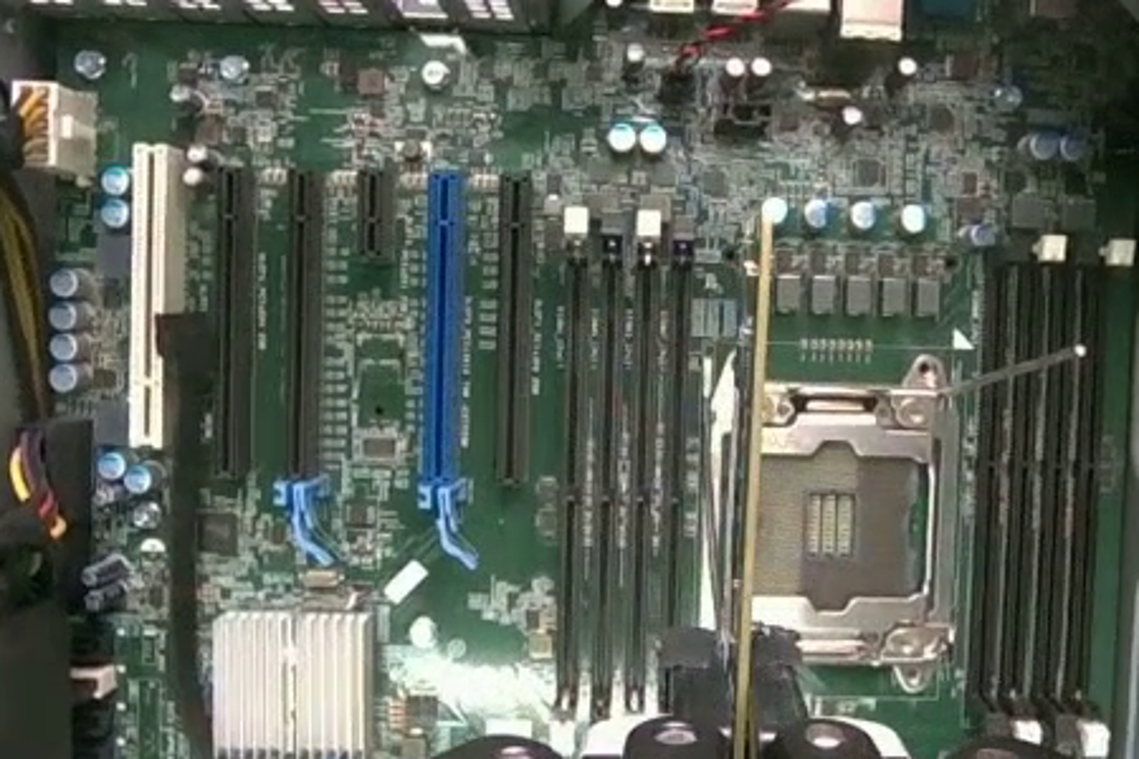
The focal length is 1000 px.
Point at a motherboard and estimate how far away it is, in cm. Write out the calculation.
Position in the image: (466, 266)
Opposite edges: (98, 450), (1124, 395)
Size in pixels = √((1124 − 98)² + (450 − 395)²) = 1027 px
Real size ≈ 31.0 cm
Distance = focal length × real size ÷ size in pixels = 1000 × 31.0 ÷ 1027 = 30.2 cm
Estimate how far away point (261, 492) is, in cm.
29.6
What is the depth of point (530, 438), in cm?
29.8
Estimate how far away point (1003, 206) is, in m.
0.30
